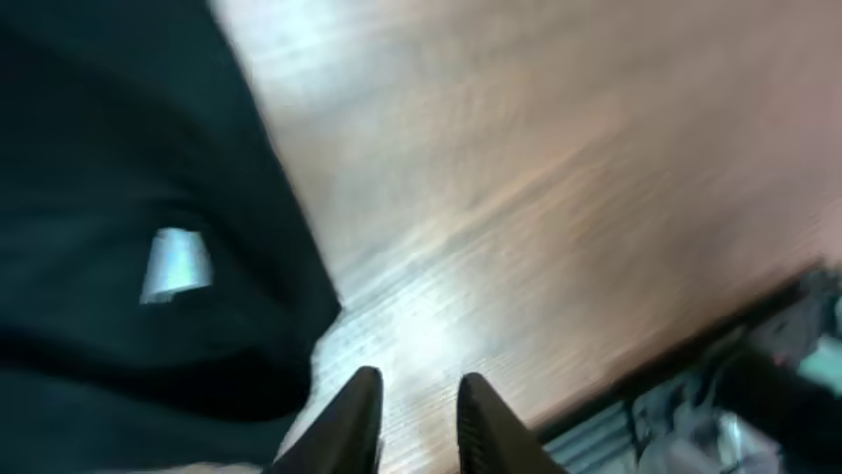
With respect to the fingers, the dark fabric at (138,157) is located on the left.
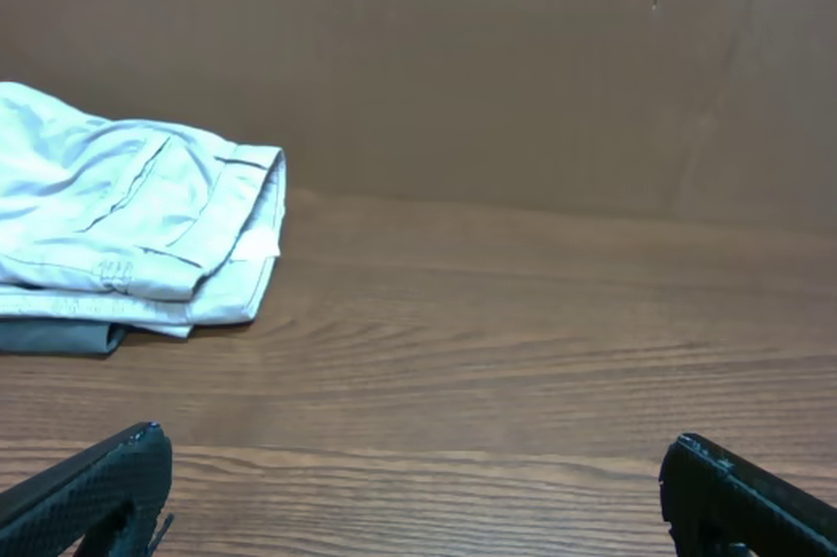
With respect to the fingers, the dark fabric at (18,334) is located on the left.
